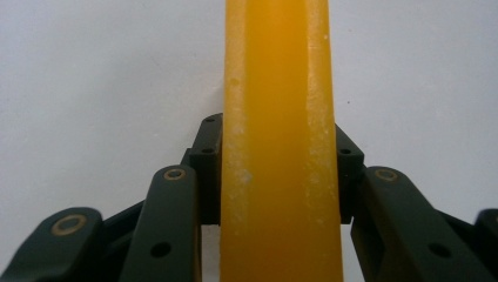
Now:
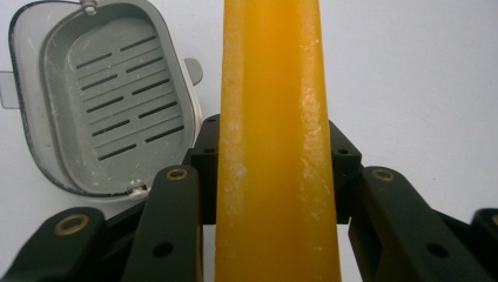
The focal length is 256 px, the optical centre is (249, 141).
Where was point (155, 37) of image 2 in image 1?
out of view
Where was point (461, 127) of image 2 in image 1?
[389, 15]
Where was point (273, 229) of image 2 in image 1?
moved
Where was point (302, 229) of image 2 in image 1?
moved
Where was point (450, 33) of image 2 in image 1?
out of view
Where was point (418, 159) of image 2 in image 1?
hidden
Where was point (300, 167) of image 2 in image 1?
moved
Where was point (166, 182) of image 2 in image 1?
on the gripper
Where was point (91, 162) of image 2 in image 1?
out of view
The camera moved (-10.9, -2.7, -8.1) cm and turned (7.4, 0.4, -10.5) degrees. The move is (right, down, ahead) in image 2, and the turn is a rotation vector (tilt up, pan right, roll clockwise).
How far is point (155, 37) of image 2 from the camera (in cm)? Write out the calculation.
Match in image 1: out of view, so can't triangulate
Estimated depth ≈ 16.8 cm
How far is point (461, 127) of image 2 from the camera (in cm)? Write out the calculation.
Match in image 1: (389, 15)
Lens distortion: small
Without the rotation = (389, 15) rotated by (-7.4, -0.4, 10.5) degrees = (397, 80)
Disparity in x = 397 - 461 = -64 px
Pixels from centre = 397 - 249 = 148 px
Depth = (focal length · move right - pixels from centre · move ahead) / disparity = (256 · (-10.9) - 148 · (-8.1)) / (-64) = (-2790.4 - (-1198.8)) / (-64) = -1591.6 / (-64) = 24.9 cm
